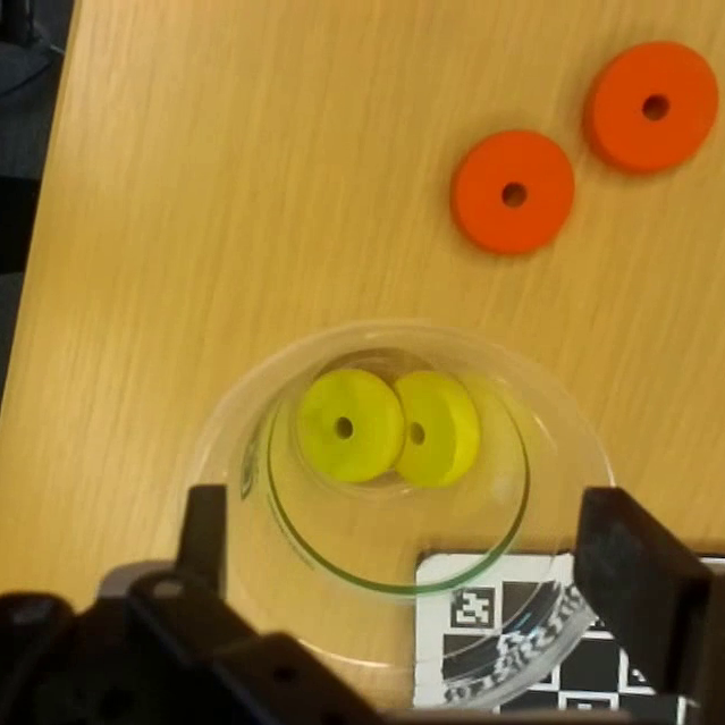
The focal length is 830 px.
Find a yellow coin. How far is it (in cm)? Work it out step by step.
Pixel: (347, 418)
Opposite edges: (350, 369), (350, 482)
Span in pixels = 482 - 369 = 113 px
Real span ~ 3.8 cm
Depth = focal length * real span / span in pixels = 830 * 3.8 / 113 = 27.9 cm
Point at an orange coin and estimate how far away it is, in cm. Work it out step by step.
Pixel: (650, 111)
Opposite edges: (586, 107), (717, 107)
Span in pixels = 717 - 586 = 131 px
Real span ~ 3.7 cm
Depth = focal length * real span / span in pixels = 830 * 3.7 / 131 = 23.4 cm
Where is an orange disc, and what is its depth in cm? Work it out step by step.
Pixel: (514, 174)
Opposite edges: (512, 131), (512, 253)
Span in pixels = 253 - 131 = 122 px
Real span ~ 3.7 cm
Depth = focal length * real span / span in pixels = 830 * 3.7 / 122 = 25.2 cm
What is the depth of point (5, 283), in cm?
125.9
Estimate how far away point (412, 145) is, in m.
0.265
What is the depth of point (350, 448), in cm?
27.6
